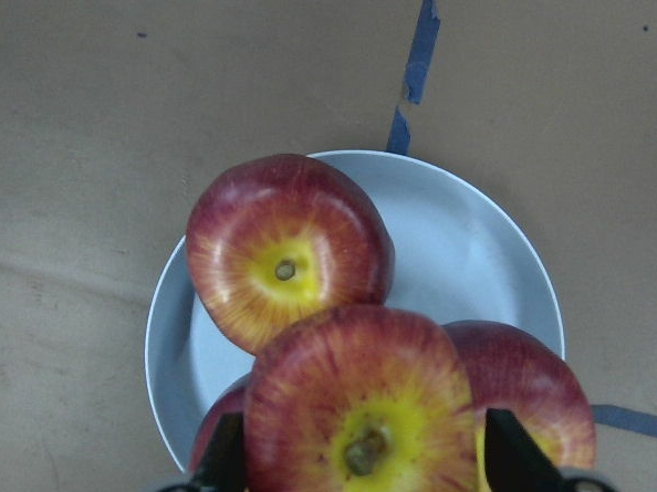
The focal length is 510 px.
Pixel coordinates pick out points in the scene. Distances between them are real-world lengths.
* **Euclidean pixel (468, 345)–pixel (510, 285):** 6.0 centimetres
* **Euclidean pixel (288, 92)–pixel (591, 56):** 13.7 centimetres
* **Euclidean pixel (615, 424)–pixel (30, 307):** 29.0 centimetres
* **pixel (468, 345) distance to camera:** 18.4 centimetres
* **depth to pixel (510, 285):** 23.1 centimetres
* **closer to viewer pixel (353, 412) vs pixel (288, 92):** pixel (353, 412)
* **measured depth of pixel (591, 56):** 23.0 centimetres
